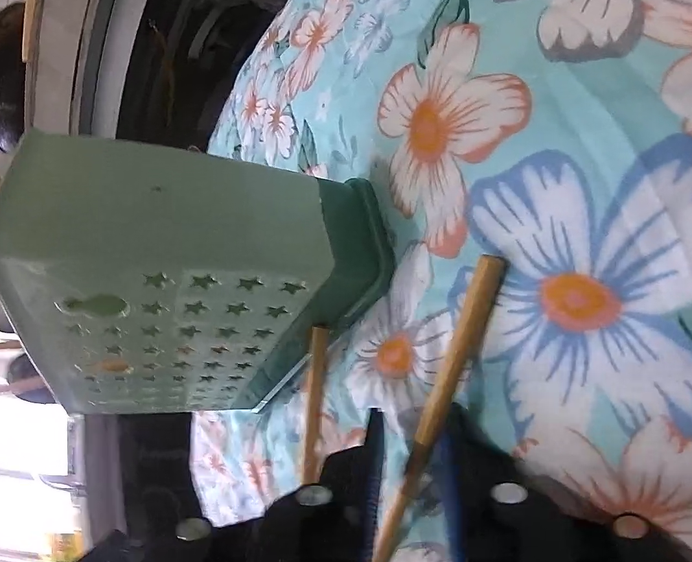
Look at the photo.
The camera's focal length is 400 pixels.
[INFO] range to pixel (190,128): 95.4 centimeters
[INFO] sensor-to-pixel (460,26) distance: 10.3 centimeters
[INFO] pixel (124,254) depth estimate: 10.5 centimeters
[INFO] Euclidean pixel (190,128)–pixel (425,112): 101.6 centimeters
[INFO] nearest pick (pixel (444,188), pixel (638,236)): pixel (638,236)
